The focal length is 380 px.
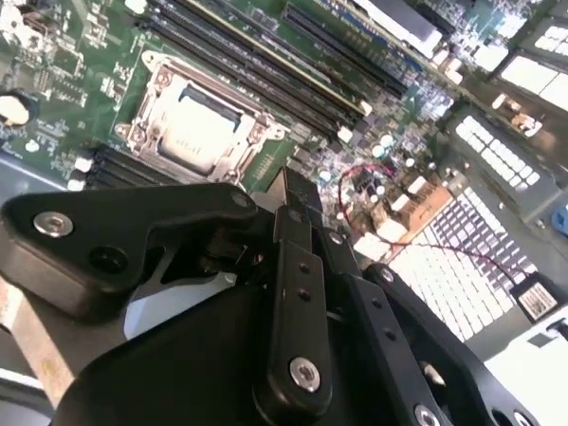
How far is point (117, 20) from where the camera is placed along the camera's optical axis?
0.220 m

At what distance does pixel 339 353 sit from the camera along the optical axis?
0.082 m

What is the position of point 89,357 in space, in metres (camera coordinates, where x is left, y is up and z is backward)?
(0.033, -0.024, -0.062)

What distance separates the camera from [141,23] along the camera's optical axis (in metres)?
0.208

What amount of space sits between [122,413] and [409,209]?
0.255 m

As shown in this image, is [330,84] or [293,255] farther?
[330,84]

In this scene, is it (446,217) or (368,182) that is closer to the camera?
(446,217)

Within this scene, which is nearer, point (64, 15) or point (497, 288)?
point (497, 288)

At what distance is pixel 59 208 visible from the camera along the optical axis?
7.3cm

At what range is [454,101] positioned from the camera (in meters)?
0.247

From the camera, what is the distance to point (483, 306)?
194 mm

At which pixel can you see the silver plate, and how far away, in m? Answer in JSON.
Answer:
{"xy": [143, 134], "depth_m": 0.254}

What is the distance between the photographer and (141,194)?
0.296 feet

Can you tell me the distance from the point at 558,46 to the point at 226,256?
8.47 inches

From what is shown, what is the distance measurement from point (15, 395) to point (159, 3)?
21.6 centimetres

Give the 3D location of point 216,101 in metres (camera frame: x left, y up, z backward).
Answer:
(0.044, 0.073, -0.244)

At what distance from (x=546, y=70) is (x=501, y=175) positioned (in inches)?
2.50

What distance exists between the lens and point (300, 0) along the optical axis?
21.4 centimetres
